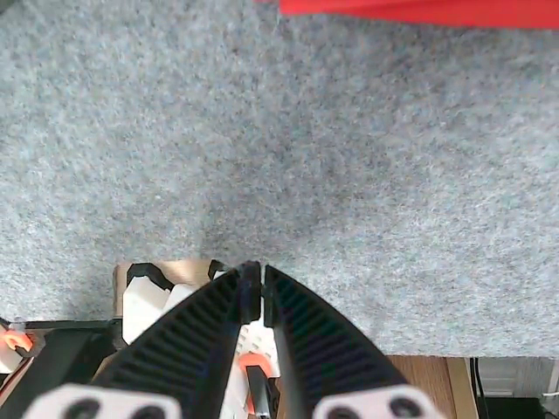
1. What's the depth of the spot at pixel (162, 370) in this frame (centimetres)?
The spot at pixel (162, 370) sits about 8.4 centimetres away.
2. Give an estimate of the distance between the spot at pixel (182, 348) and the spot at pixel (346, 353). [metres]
I'd say 0.038 metres.
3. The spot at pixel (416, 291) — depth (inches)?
I'd say 8.4 inches.
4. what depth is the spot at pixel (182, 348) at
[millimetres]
92 millimetres from the camera.
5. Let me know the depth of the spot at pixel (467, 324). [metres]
About 0.222 metres.
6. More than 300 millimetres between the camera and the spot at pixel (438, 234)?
No
